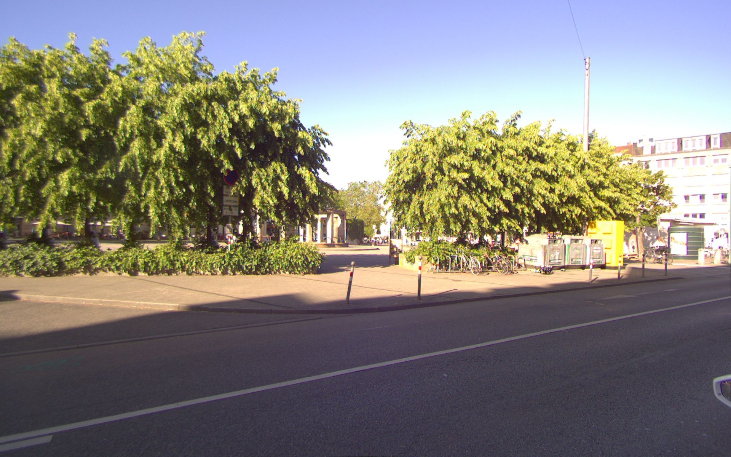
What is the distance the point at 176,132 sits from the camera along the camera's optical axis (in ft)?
37.6

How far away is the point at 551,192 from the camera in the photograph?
1840 centimetres

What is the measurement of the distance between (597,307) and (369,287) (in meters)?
5.72

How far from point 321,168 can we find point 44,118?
861 centimetres

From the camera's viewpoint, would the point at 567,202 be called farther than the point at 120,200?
Yes

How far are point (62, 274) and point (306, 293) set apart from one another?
8.45 m

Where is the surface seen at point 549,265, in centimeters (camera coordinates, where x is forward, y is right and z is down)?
(1738, 839, 151)

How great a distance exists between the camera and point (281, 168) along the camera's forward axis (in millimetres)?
13214

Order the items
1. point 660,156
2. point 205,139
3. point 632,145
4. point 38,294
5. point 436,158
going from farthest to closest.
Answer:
point 632,145 → point 660,156 → point 436,158 → point 205,139 → point 38,294

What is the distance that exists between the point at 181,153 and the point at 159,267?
398 cm

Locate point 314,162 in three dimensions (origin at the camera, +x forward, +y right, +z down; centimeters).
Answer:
(1512, -217, -265)

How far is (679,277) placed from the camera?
15479 millimetres

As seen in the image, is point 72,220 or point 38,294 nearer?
point 38,294

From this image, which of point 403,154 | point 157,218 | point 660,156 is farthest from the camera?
point 660,156

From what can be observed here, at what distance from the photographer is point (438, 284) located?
1170cm

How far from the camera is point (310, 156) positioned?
579 inches

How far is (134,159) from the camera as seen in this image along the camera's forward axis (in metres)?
11.4

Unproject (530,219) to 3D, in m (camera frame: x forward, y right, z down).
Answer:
(19.07, 8.28, -0.58)

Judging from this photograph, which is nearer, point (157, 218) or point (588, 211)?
point (157, 218)

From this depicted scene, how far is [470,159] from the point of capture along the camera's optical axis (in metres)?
15.9

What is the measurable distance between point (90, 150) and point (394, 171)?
11.0 m

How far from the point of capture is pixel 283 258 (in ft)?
45.5

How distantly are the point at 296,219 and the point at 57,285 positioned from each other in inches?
284
